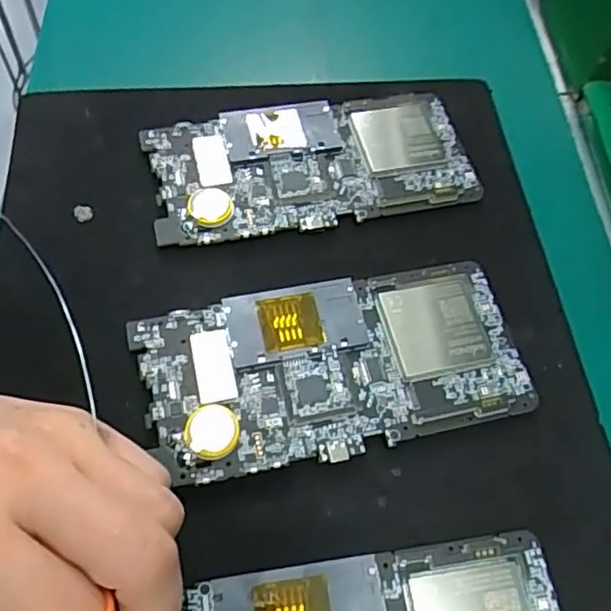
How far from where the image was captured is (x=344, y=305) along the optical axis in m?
0.256

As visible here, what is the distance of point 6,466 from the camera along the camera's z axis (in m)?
0.158

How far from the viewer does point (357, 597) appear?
0.204 metres

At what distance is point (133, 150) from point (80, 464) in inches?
7.09

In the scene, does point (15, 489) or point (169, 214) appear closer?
point (15, 489)

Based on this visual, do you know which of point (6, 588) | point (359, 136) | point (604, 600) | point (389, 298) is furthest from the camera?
point (359, 136)

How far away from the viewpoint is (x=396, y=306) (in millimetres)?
259

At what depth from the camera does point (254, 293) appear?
254 millimetres

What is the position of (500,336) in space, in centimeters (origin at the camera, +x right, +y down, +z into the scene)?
(8.2, 1.3, 25.6)

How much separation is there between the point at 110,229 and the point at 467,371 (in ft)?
0.562

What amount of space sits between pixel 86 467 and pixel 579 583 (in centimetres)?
17.4

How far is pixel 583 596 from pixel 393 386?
0.098 m

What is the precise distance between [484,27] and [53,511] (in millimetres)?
662

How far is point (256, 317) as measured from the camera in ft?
0.817

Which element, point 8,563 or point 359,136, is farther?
point 359,136

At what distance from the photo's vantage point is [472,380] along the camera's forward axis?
246mm

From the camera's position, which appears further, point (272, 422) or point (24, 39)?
point (24, 39)

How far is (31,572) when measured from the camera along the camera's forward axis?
0.149 m

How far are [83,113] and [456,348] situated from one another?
223 millimetres

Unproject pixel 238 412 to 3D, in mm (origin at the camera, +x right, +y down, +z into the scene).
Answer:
(-26, 41, 235)

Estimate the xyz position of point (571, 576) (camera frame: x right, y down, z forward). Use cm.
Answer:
(9.5, 9.7, 21.7)

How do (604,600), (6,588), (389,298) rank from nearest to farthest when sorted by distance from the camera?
(6,588)
(604,600)
(389,298)

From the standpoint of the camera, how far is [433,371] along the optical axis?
0.806 feet
